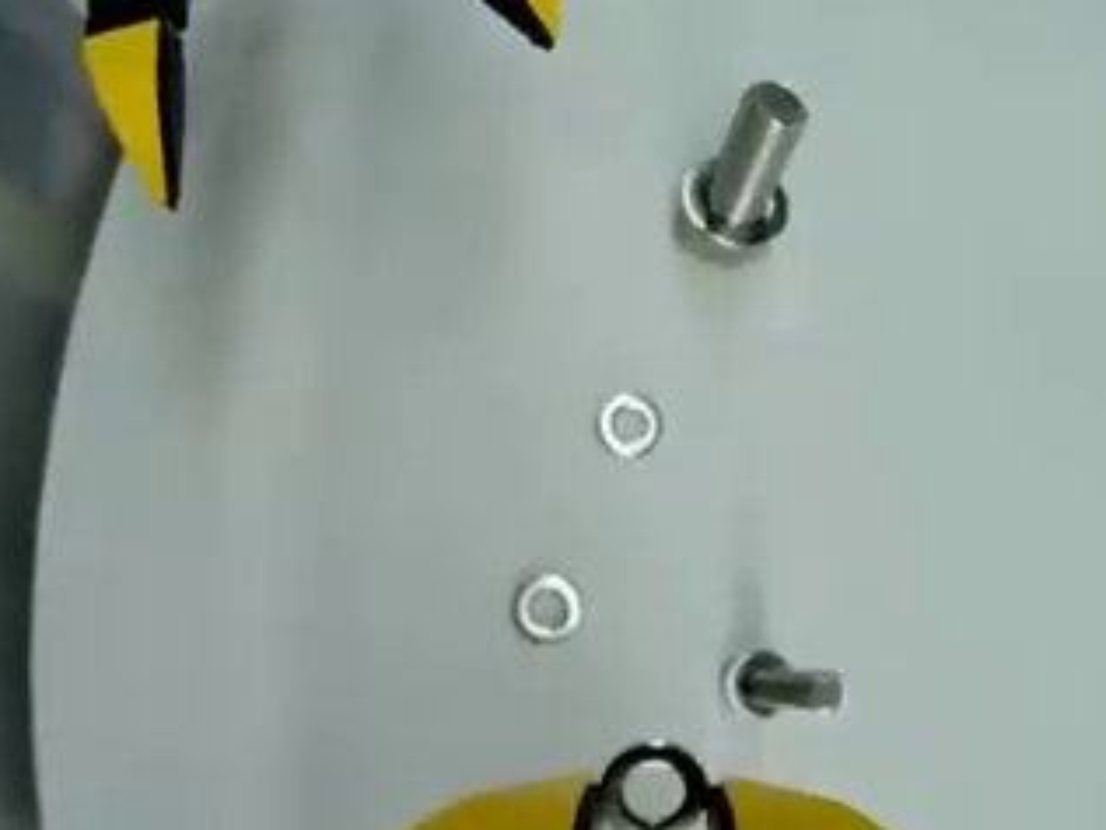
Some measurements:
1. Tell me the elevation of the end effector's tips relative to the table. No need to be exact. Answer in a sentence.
The tips are 8 centimetres up.
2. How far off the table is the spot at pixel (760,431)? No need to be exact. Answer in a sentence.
Its height is 0 centimetres.
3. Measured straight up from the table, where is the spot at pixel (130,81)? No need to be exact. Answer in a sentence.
Its height is 10 centimetres.
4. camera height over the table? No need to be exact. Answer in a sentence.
The camera is at 21 centimetres.
